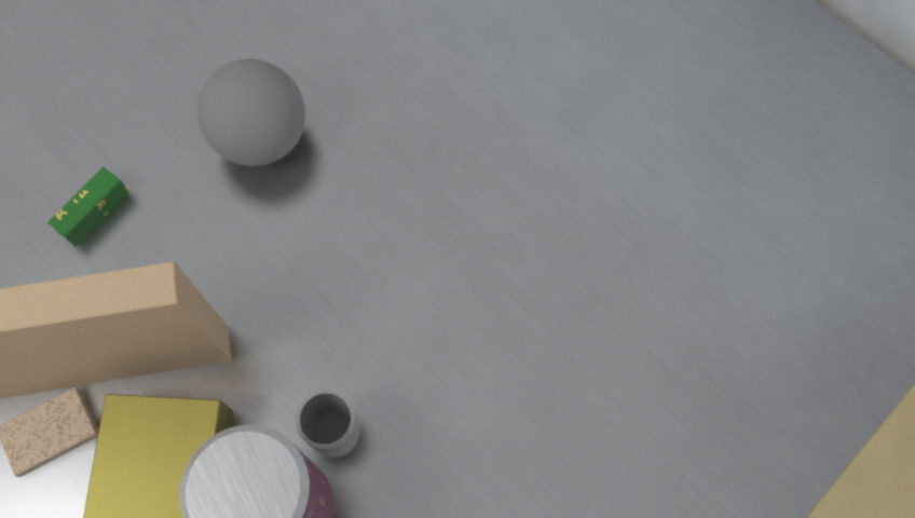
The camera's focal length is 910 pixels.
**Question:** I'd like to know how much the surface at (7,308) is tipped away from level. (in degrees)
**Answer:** 0°

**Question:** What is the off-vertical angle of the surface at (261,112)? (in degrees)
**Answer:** 54°

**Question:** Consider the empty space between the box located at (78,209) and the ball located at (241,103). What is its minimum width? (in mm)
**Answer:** 65 millimeters

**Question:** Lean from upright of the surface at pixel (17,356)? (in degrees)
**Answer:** 0°

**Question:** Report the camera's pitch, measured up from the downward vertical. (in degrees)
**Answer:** 20°

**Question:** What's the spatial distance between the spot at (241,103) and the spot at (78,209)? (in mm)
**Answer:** 139 millimeters

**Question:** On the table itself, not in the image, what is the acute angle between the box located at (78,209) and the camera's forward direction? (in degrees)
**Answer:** 35°

